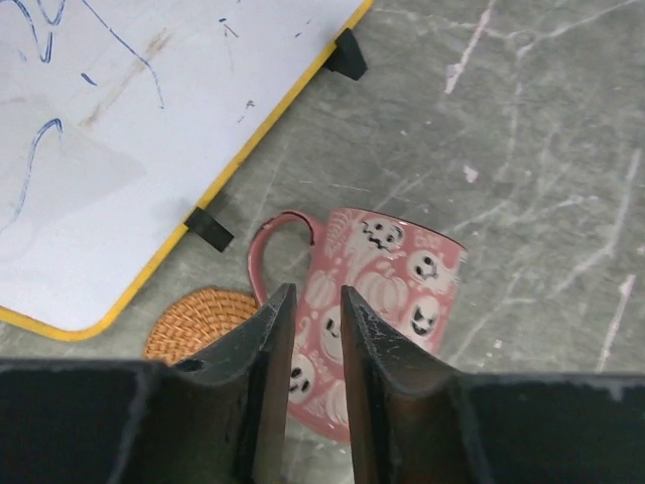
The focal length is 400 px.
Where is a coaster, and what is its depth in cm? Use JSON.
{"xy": [207, 313], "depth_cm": 25.6}
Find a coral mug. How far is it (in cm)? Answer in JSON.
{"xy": [401, 264], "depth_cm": 20.0}
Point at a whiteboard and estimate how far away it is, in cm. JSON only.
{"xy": [135, 101], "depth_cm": 19.6}
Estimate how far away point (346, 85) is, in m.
0.287
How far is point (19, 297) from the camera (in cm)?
19.1
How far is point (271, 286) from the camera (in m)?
0.271
